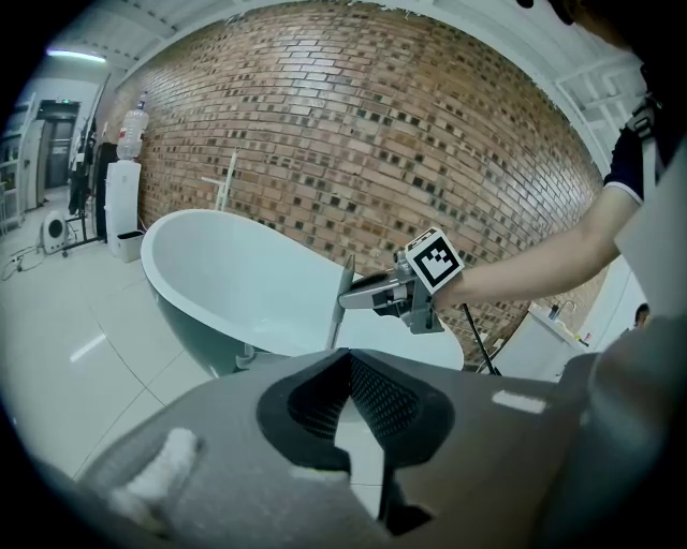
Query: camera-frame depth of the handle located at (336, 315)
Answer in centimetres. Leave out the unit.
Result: 28.1
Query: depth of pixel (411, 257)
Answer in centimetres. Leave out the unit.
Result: 20.8
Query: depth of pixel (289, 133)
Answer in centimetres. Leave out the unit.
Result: 67.2
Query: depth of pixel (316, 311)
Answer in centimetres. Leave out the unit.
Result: 84.7
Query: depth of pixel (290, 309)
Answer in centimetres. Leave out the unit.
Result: 84.7
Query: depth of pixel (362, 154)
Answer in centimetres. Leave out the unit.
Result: 69.0
